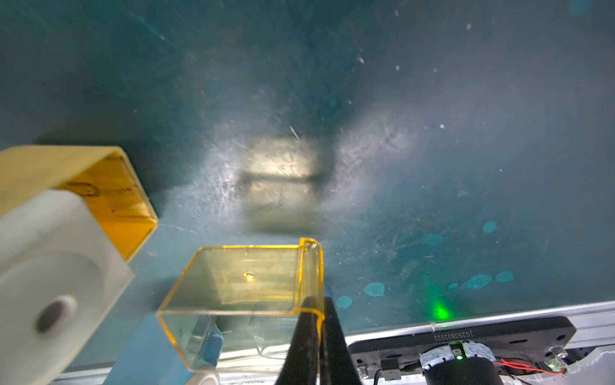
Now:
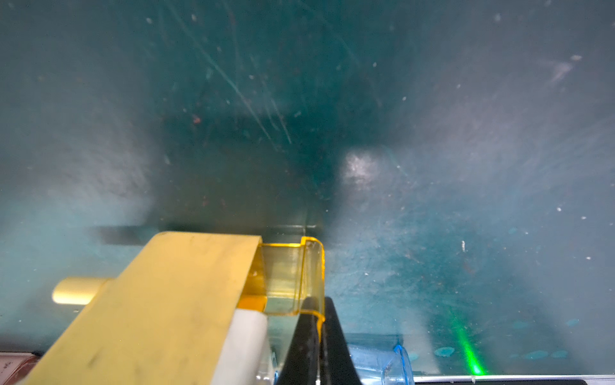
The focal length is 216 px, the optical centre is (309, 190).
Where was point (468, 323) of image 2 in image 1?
[373, 244]
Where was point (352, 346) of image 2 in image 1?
hidden
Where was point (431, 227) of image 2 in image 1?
[252, 115]
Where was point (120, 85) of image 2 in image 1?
out of view
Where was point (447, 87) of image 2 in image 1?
out of view
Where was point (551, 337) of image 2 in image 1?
[479, 254]
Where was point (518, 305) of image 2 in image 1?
[412, 211]
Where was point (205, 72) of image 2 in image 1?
out of view
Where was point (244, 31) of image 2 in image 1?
out of view
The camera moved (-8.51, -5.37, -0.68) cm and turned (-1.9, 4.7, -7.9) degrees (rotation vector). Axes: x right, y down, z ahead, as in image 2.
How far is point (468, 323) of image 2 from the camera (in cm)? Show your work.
Same point in image 1: (373, 244)
Lens distortion: small, but non-square pixels can throw off triangulation
Depth ≈ 15.0 cm
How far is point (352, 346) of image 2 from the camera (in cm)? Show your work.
Same point in image 1: hidden, so can't triangulate
Depth ≈ 17.5 cm
